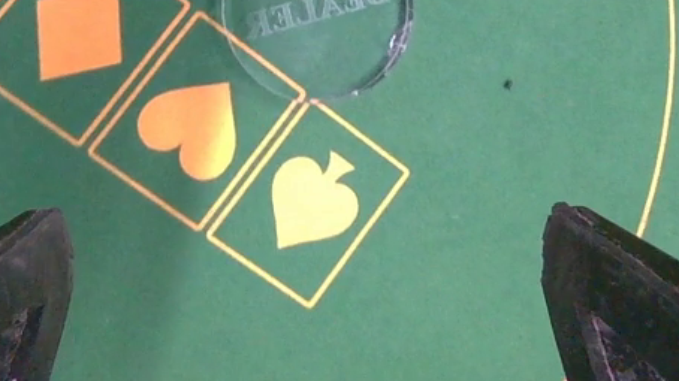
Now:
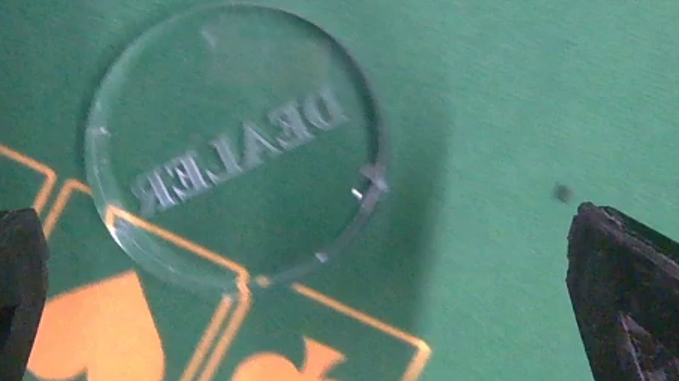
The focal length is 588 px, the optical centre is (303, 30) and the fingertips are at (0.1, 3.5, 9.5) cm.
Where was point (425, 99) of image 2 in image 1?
[434, 3]
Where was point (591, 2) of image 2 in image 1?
out of view
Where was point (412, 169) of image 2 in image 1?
[418, 47]
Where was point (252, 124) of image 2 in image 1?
out of view
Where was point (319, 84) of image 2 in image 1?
out of view
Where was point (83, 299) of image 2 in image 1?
[189, 95]
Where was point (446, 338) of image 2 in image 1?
[421, 168]
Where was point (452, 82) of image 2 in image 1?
out of view
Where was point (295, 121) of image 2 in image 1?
out of view
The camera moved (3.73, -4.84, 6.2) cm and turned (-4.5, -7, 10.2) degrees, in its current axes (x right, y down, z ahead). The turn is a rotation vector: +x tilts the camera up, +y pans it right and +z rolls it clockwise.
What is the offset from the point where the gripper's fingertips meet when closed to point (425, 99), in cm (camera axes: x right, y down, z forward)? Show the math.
In image 1: (434, 3)
Lens distortion: small
With the camera's turn undone = (434, 3) rotated by (4.5, 7, -10.2) degrees = (502, -76)
Parallax in y = -76 - 99 = -175 px
Pixels from centre = -76 - 30 = -106 px
Depth = (focal length · move down - pixels from centre · move ahead) / parallax = (588 · (-4.84) - (-106) · 6.2) / (-175) = (-2845.92 - (-657.2)) / (-175) = -2188.72 / (-175) = 12.5 cm
Right of the camera = (x - centre x) · depth / focal length = (425 - 303) · 12.5 / 588 = 2.6 cm
Down from the camera = (y - centre y) · depth / focal length = (99 - 30) · 12.5 / 588 = 1.5 cm
Offset = (right, down, depth) - fingertips = (2.6, 1.5, 12.5) - (0.1, 3.5, 9.5) = (2.5, -2.0, 3.0) cm
Between the fingers? no
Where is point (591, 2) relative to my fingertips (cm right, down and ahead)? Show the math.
In image 1: out of view, so can't triangulate
Depth by eye ≈ 12.8 cm
Right of the camera = (x - centre x) · depth / focal length = (591 - 303) · 12.8 / 588 = 6.3 cm
Down from the camera = (y - centre y) · depth / focal length = (2 - 30) · 12.8 / 588 = -0.6 cm
Offset = (right, down, depth) - fingertips = (6.3, -0.6, 12.8) - (0.1, 3.5, 9.5) = (6.2, -4.1, 3.3) cm
Between the fingers? no
